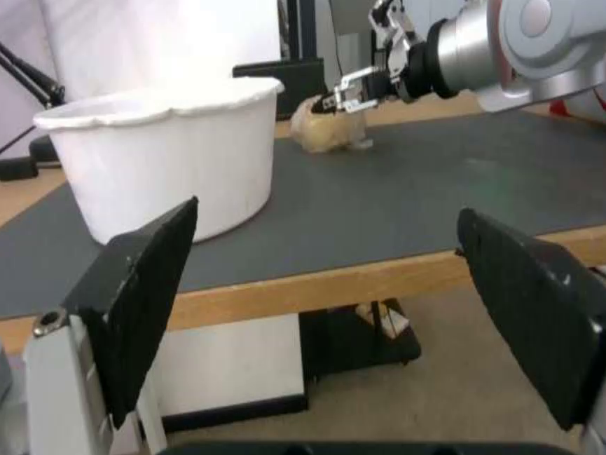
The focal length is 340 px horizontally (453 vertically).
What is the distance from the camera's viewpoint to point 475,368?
127.5cm

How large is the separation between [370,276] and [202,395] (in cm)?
103.3

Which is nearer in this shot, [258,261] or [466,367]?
[258,261]

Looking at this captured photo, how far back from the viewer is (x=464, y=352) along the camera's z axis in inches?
52.69

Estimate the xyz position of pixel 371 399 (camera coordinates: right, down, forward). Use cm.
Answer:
(24.2, 45.3, 120.6)

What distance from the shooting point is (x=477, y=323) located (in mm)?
1459

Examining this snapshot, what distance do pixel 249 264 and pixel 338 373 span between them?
1089 mm

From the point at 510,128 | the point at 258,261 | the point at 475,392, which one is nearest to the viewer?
the point at 258,261

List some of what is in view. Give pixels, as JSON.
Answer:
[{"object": "small clear yellowish bag", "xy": [329, 130]}]

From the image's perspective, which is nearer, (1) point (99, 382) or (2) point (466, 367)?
(1) point (99, 382)

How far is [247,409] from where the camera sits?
117.1 centimetres

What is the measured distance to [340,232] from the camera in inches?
12.58

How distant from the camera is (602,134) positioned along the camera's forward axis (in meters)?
0.476

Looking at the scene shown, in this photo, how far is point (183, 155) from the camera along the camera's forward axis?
27.9cm

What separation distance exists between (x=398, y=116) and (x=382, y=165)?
261 mm

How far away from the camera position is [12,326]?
0.250 m

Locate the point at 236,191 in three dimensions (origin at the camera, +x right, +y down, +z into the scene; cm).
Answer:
(-6.3, -2.6, 32.3)

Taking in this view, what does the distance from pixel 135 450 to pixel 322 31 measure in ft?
8.543
